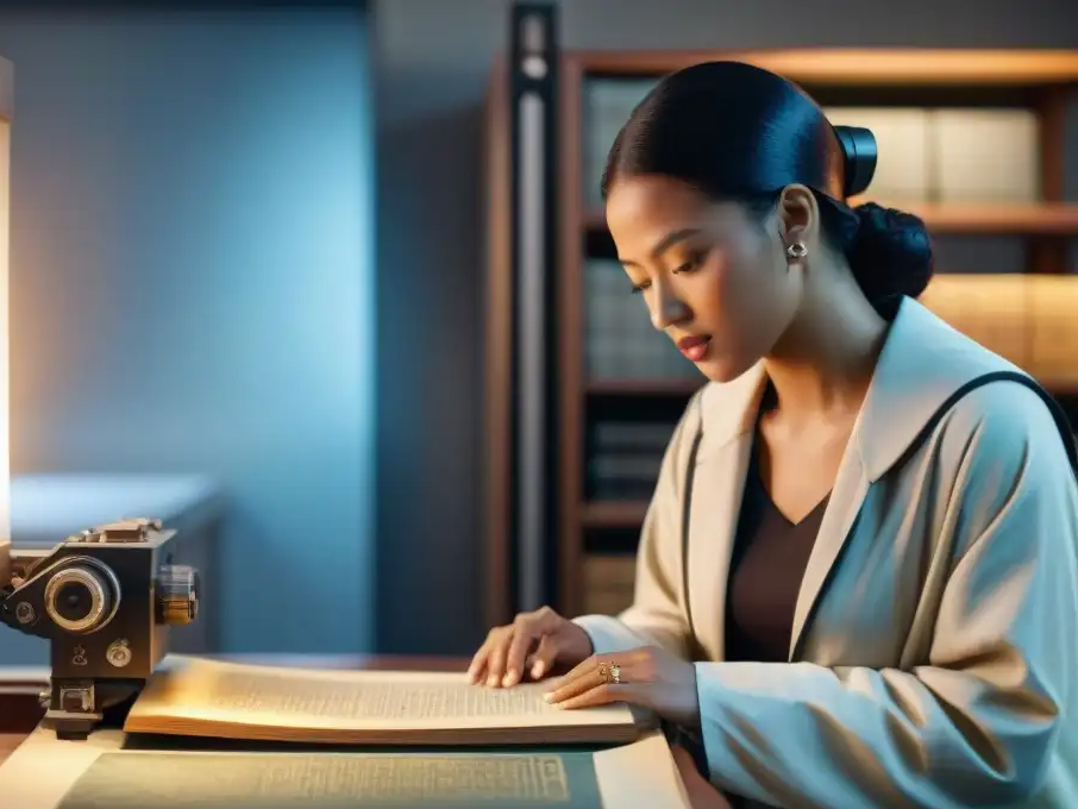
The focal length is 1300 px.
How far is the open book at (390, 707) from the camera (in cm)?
94.0
